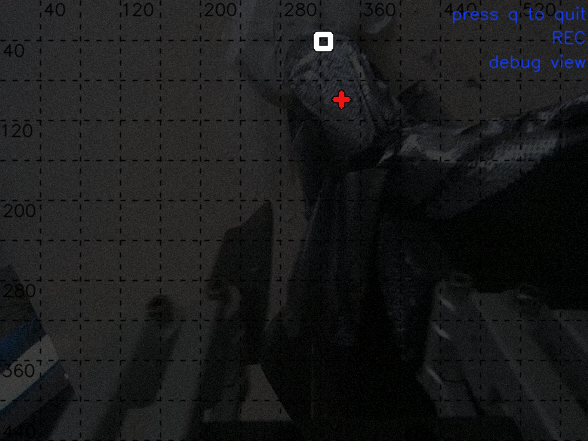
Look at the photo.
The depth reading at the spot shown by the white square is 13.0 centimeters.
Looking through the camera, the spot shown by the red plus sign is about 12.2 centimeters away.
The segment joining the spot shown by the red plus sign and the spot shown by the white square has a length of 2.5 centimeters.
